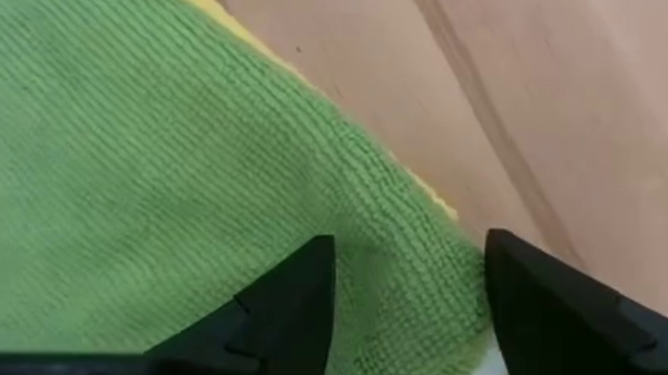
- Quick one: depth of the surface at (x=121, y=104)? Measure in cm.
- Maybe 13.3 cm.
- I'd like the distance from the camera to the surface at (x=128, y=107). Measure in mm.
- Approximately 133 mm.
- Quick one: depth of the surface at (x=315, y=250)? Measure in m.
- Maybe 0.095 m.
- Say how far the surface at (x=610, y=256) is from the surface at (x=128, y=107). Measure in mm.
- It comes to 136 mm.
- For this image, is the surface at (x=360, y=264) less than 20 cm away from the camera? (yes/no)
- yes
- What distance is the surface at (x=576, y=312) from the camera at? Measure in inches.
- It's roughly 2.7 in from the lens.
